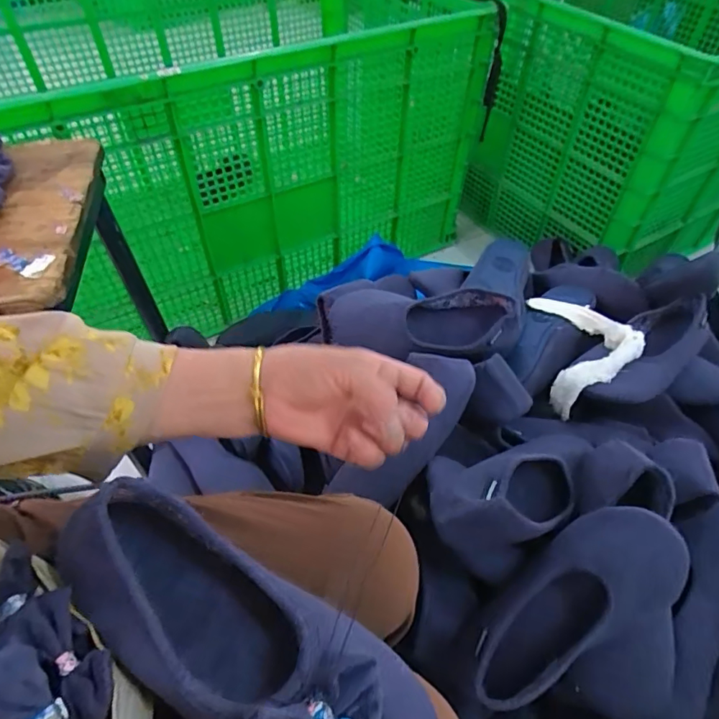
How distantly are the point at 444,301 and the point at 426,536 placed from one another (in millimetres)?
286

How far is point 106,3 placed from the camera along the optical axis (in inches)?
46.57

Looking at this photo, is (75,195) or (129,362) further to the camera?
(75,195)

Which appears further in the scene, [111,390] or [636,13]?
[636,13]

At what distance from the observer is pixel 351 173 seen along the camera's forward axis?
1032 millimetres

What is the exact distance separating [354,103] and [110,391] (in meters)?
0.803

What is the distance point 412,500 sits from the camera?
556 millimetres

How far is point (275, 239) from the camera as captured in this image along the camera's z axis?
3.426 ft

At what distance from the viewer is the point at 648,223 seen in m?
1.049

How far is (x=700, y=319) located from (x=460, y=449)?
37.8 cm

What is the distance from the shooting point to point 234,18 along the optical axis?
51.47 inches

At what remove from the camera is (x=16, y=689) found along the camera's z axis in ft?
0.768

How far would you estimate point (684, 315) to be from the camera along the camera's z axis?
0.689m

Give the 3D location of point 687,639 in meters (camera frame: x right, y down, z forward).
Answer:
(0.335, 0.286, 0.508)

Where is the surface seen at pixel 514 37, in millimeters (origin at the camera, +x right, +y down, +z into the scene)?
(327, -678, 1050)

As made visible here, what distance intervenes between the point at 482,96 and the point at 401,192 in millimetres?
260

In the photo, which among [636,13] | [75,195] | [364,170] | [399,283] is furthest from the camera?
[636,13]

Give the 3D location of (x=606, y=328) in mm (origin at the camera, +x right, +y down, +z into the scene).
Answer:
(335, -41, 675)

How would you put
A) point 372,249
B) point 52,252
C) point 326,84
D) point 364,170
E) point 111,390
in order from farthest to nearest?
point 372,249 > point 364,170 > point 326,84 > point 52,252 > point 111,390

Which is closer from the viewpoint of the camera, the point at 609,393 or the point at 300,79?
the point at 609,393

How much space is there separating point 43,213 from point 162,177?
13.89 inches

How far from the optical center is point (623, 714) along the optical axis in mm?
446

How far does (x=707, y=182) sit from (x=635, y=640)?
3.448 ft
